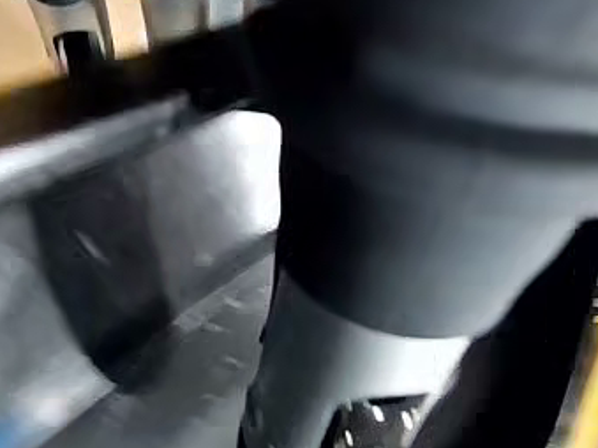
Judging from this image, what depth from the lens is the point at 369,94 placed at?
0.064 metres

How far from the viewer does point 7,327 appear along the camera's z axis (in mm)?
118

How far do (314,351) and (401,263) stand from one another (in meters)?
0.025

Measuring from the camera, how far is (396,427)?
10.0 centimetres

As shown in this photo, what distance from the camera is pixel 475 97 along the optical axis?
63 millimetres

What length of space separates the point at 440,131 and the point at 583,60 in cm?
1.6

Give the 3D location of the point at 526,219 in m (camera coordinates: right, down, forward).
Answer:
(0.029, 0.000, 0.072)

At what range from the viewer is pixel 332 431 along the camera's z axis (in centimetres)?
9.9

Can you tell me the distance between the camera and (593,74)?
63 mm

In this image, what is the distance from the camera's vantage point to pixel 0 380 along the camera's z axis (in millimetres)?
119

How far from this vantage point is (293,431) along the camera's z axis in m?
0.101

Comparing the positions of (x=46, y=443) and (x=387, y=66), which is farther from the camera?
(x=46, y=443)

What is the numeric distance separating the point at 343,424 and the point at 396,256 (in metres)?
0.039

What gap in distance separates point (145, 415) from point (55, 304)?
0.039 metres

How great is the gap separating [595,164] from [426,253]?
0.073ft

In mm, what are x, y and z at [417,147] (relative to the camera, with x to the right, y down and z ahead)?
(14, -9, 65)

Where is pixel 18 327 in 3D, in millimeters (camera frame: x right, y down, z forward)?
(-66, 24, 119)

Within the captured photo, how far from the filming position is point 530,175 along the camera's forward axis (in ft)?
0.221
